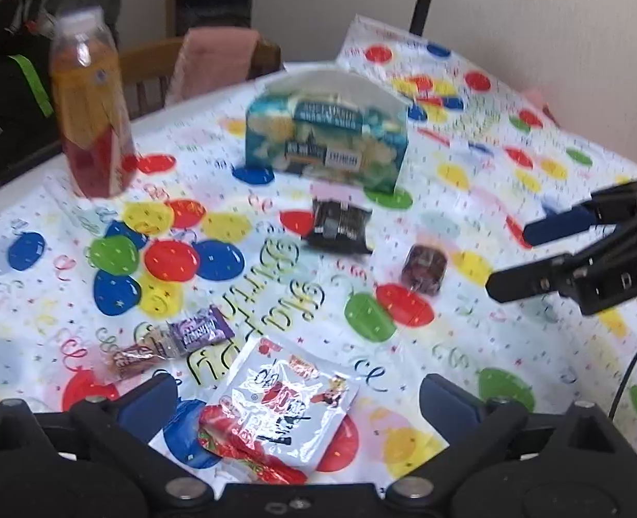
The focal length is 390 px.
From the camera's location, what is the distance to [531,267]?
0.183 m

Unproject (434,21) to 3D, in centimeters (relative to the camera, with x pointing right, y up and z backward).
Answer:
(26.8, 54.5, -73.4)

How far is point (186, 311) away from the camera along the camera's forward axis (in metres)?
0.264

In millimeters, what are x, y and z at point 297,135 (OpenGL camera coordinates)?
(-20, 120, -363)

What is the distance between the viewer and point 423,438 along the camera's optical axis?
0.222 metres

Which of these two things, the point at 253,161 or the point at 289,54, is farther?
the point at 289,54

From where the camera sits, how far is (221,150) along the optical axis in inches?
16.49

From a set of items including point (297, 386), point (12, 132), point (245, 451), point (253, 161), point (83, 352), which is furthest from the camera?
point (12, 132)

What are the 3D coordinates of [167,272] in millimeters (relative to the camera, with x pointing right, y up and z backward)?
(-118, -9, -287)

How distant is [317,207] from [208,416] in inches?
8.39

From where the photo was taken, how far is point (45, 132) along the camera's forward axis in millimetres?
1364

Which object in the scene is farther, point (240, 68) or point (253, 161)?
point (240, 68)

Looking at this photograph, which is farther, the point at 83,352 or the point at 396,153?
the point at 396,153

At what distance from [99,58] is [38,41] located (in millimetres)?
1593

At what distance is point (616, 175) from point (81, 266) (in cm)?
75.3

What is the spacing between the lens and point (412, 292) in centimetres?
30.5

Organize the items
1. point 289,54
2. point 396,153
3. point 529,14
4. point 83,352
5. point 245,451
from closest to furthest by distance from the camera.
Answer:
point 245,451 → point 83,352 → point 396,153 → point 529,14 → point 289,54

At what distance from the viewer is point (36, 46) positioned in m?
1.151

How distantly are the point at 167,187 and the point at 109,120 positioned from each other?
0.093 metres

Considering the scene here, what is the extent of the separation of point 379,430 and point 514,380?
119mm

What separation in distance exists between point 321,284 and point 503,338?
0.513ft

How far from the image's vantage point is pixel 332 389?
20.5 centimetres

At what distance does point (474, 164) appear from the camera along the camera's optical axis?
1.496 ft
